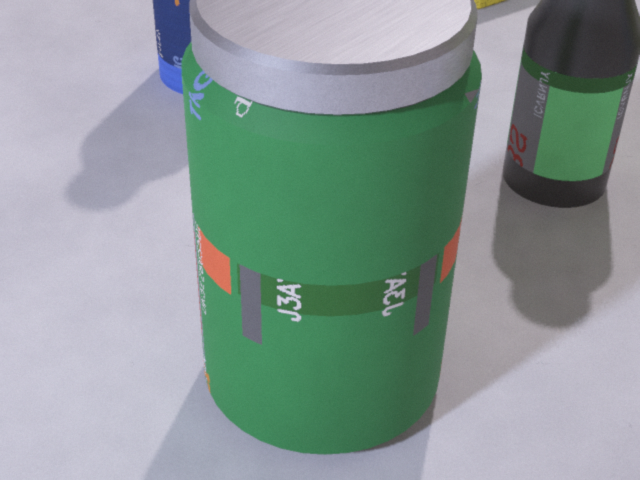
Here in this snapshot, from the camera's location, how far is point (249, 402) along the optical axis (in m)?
0.319

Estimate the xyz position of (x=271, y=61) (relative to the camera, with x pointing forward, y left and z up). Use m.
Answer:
(0.242, 0.012, 0.044)

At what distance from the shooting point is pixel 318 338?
0.291 m

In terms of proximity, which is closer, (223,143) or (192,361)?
(223,143)

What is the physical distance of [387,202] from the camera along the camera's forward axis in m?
0.262

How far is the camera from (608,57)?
394mm

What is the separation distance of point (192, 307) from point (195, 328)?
0.012m

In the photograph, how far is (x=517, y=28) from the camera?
0.576 meters

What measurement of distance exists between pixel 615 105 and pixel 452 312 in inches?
4.47

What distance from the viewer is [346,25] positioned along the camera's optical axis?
0.255 metres

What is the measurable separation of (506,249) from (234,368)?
0.153m

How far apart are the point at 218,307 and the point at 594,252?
186 mm

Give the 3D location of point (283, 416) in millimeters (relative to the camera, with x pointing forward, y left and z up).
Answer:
(315, 12, -56)

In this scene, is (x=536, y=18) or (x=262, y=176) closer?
(x=262, y=176)

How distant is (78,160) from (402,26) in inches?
9.76

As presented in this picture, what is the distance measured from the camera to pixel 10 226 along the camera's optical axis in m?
0.423

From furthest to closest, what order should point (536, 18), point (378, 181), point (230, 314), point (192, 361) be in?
point (536, 18) → point (192, 361) → point (230, 314) → point (378, 181)

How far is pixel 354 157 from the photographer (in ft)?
0.822

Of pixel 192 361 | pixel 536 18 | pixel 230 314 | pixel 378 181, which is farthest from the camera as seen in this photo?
pixel 536 18

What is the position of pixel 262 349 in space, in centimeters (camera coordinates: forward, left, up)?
(30.0, 1.7, -3.3)

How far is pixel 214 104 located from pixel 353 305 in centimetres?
7.0

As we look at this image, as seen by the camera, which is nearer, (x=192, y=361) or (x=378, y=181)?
(x=378, y=181)

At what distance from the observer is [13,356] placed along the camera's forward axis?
0.364 meters
